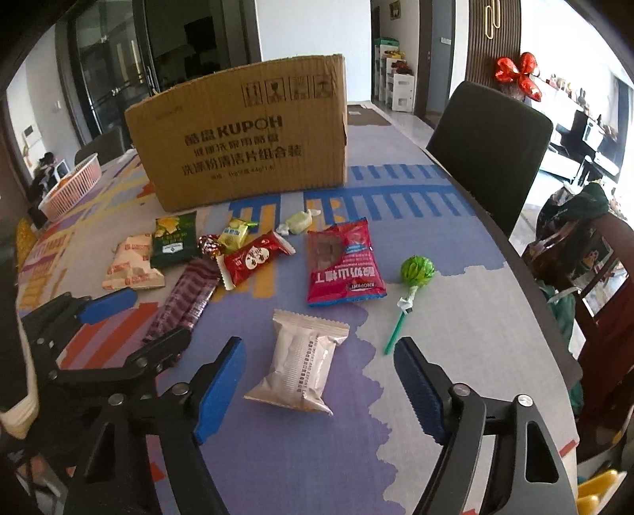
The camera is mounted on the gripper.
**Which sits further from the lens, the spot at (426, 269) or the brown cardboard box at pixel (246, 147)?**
brown cardboard box at pixel (246, 147)

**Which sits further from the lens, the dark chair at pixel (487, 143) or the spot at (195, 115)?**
dark chair at pixel (487, 143)

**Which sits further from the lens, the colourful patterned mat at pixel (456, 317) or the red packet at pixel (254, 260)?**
red packet

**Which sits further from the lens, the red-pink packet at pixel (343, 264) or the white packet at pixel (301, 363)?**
red-pink packet

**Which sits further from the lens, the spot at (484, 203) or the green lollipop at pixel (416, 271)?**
spot at (484, 203)

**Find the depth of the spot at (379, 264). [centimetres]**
19.7

